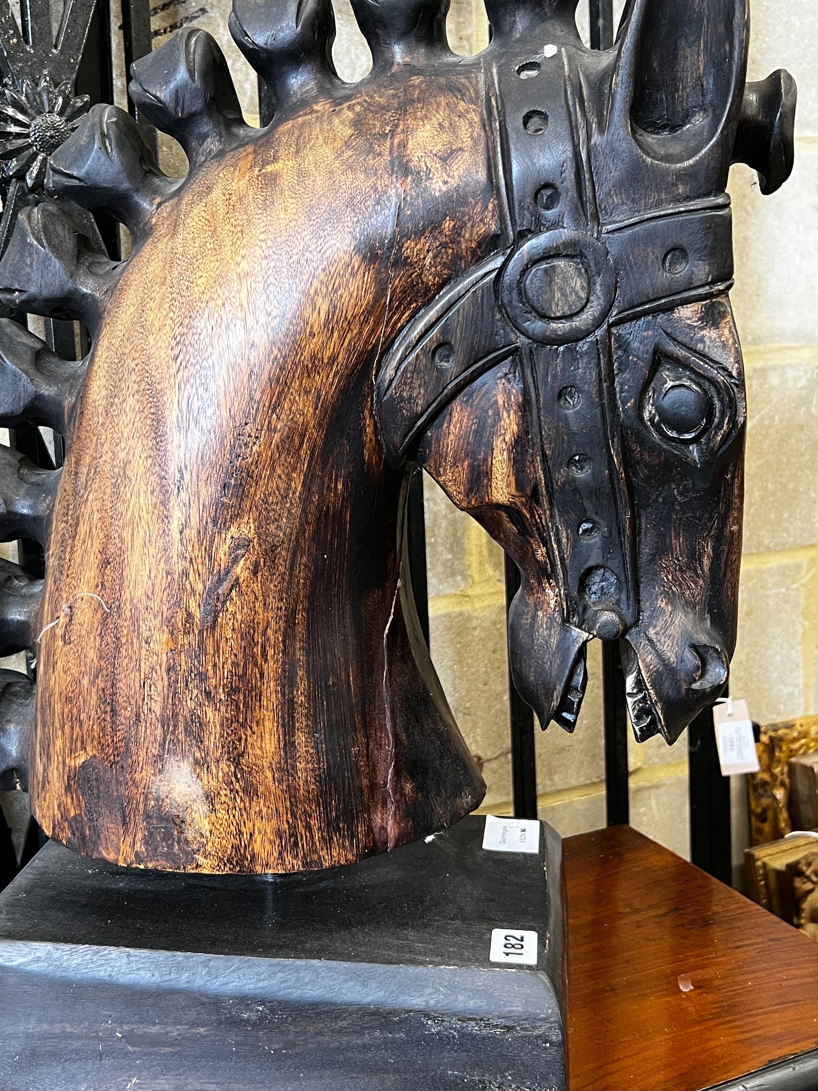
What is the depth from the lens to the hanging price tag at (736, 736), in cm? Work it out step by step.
Opposite edges: (729, 697), (742, 773)
Physical size across the line of sight ≈ 8.2 cm
Size in pixels = sqrt((742 - 729)^2 + (773 - 697)^2) = 77 px
Focal length ≈ 1150 px
Distance from the camera = focal length * physical size / size in pixels = 1150 * 8.2 / 77 = 122.5 cm
